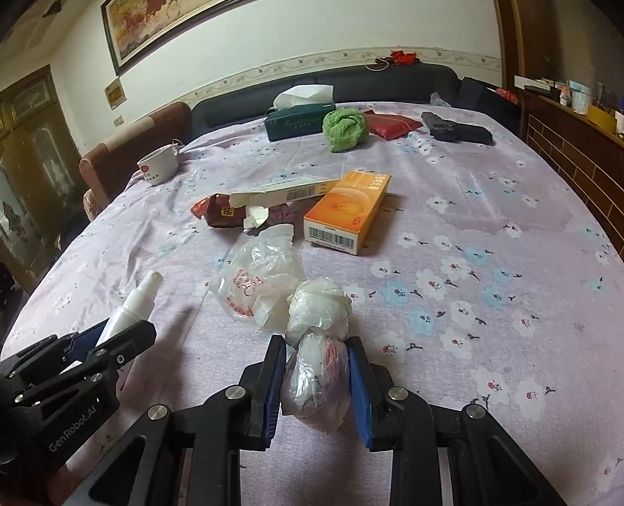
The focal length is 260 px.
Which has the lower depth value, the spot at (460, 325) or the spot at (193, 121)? The spot at (460, 325)
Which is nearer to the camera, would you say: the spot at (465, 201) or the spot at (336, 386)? The spot at (336, 386)
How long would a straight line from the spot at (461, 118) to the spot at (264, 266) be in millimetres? 583 millimetres
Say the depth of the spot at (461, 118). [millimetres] 460 millimetres
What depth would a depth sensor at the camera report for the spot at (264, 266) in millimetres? 119 millimetres
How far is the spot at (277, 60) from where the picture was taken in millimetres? 1405 millimetres
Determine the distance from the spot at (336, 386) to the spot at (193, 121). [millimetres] 2002 millimetres
